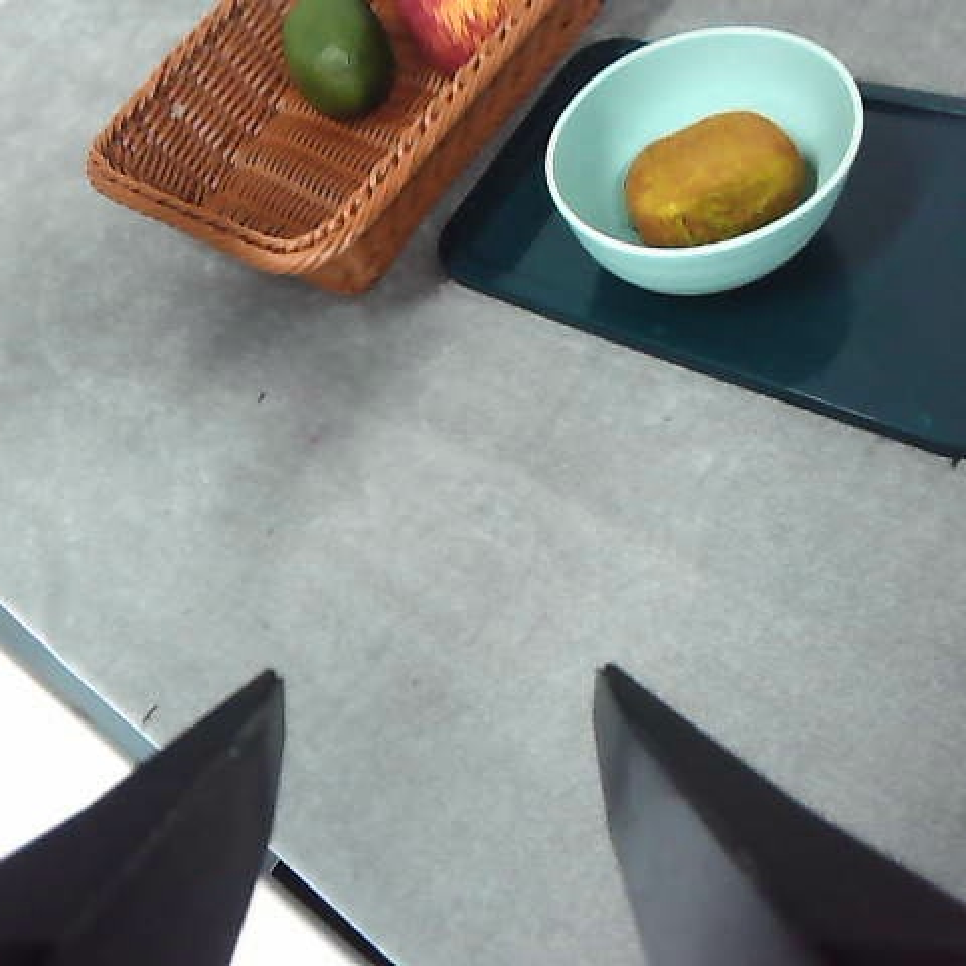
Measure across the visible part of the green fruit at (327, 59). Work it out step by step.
True span ≈ 5.7 cm
Opposite edges: (286, 59), (393, 59)
Span in pixels = 393 − 286 = 107 px
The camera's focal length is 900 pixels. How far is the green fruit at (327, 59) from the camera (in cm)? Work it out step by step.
Depth = focal length × true span ÷ span in pixels = 900 × 5.7 ÷ 107 = 47.9 cm
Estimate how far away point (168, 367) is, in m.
0.481
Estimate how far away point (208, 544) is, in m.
0.417
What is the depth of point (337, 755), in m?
0.349
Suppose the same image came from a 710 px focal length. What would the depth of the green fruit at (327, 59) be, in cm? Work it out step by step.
Depth = focal length × true span ÷ span in pixels = 710 × 5.7 ÷ 107 = 37.8 cm
